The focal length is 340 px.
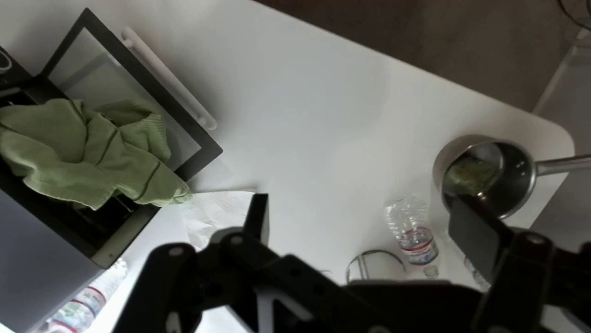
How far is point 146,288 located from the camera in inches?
3.59

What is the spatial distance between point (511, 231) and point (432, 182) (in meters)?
0.542

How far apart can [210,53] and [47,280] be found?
420 millimetres

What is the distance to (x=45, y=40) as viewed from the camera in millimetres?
563

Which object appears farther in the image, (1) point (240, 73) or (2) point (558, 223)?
(2) point (558, 223)

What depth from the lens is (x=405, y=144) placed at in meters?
0.612

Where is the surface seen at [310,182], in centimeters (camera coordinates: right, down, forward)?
(2.6, 2.8, 64.7)

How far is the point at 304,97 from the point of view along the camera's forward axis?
58.8 centimetres

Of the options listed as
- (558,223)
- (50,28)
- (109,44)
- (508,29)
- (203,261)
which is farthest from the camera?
(508,29)

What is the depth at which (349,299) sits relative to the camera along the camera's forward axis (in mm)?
79

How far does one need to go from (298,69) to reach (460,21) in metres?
0.921

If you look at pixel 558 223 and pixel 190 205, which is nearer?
pixel 190 205

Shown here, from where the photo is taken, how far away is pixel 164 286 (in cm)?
9.1

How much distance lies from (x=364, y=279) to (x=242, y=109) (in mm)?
396

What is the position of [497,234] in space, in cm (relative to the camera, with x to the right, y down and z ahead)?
(7.4, 2.4, 12.5)

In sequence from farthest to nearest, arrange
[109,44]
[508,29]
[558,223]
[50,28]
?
[508,29] → [558,223] → [50,28] → [109,44]

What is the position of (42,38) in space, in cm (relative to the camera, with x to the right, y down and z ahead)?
(-42.3, -21.4, 56.2)

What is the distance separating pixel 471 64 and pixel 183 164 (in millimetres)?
1128

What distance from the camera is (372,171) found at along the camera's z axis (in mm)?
634

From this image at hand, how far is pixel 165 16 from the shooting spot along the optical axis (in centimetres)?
54.8

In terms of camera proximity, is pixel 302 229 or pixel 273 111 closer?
pixel 273 111

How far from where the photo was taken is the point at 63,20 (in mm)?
550

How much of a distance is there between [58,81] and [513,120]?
773mm
